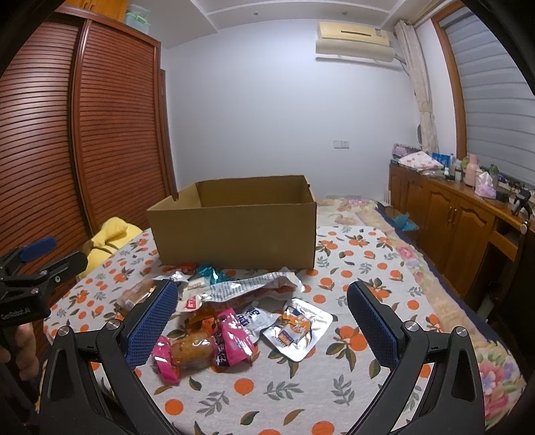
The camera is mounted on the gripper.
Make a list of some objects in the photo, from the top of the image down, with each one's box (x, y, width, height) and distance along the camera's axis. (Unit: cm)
cardboard box: [147, 175, 169, 94]; 32.1 cm
yellow plush toy: [78, 217, 64, 62]; 66.0 cm
white snack packet: [177, 268, 127, 44]; 26.6 cm
white snack packet: [263, 298, 70, 64]; 22.5 cm
white snack packet: [236, 306, 45, 38]; 23.4 cm
pink snack package: [213, 308, 42, 59]; 19.2 cm
pink snack package: [152, 336, 28, 49]; 17.5 cm

